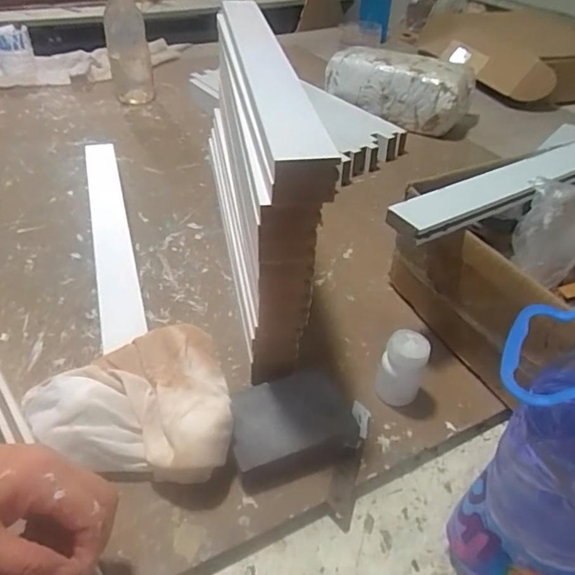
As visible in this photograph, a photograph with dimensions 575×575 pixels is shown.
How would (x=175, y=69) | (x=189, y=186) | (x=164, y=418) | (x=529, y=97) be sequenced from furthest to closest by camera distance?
(x=175, y=69) → (x=529, y=97) → (x=189, y=186) → (x=164, y=418)

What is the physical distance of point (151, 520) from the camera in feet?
1.168

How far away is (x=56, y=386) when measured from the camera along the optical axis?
0.372m

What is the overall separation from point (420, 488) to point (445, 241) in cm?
21.2

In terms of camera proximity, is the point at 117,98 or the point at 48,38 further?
the point at 48,38

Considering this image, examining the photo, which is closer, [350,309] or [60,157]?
[350,309]

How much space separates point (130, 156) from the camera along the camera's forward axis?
0.796 meters

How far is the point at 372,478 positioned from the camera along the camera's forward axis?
0.393m

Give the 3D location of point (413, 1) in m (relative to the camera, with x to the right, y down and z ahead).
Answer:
(0.348, -0.787, 1.375)

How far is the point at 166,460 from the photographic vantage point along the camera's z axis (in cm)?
35.6

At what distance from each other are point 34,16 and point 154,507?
2.002 meters

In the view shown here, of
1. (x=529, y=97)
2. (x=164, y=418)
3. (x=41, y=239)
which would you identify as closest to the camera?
(x=164, y=418)

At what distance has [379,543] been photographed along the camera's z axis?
1.201 feet

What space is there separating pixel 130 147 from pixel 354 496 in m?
0.663

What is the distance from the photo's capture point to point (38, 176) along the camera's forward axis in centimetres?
73.8

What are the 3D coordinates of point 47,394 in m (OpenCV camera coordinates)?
(-0.179, 0.080, 0.371)

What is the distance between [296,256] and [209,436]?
5.64 inches

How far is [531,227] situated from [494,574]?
0.258 meters

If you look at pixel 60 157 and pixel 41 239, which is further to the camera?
pixel 60 157

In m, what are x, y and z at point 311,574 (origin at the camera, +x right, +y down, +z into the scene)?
(0.016, 0.199, 0.347)

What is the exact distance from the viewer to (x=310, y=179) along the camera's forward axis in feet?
0.961

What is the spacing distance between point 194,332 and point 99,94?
768mm

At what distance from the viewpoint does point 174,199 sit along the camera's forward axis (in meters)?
0.710
